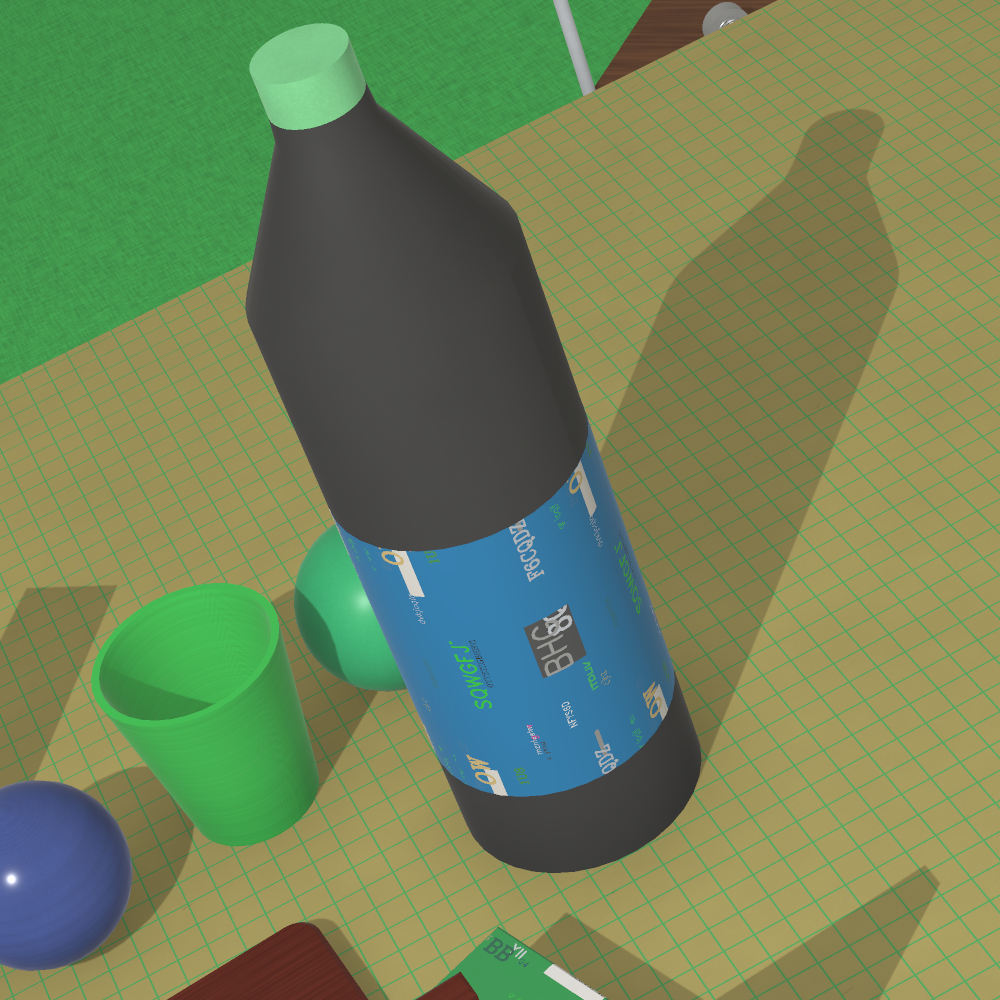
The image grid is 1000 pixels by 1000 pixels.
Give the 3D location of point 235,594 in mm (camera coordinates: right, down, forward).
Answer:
(-95, 34, 1006)

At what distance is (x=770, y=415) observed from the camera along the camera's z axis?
111.3 cm

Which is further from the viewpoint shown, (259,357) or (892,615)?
(259,357)

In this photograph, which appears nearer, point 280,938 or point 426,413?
point 426,413

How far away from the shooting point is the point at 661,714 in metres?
0.945

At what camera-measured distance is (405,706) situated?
3.435ft

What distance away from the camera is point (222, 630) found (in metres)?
1.019

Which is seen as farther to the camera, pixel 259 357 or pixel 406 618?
pixel 259 357

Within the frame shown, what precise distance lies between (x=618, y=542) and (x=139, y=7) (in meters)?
2.585

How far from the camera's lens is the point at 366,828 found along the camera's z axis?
1.005 meters

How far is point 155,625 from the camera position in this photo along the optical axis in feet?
3.328

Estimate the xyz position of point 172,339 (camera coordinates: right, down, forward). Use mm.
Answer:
(-149, -73, 1272)

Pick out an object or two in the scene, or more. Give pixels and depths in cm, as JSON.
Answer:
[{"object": "cup", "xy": [226, 745], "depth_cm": 97.4}]

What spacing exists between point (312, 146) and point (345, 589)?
0.817 ft

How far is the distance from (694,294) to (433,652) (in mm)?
333

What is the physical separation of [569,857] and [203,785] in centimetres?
13.4

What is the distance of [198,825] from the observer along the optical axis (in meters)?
1.017

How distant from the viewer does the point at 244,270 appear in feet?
4.257
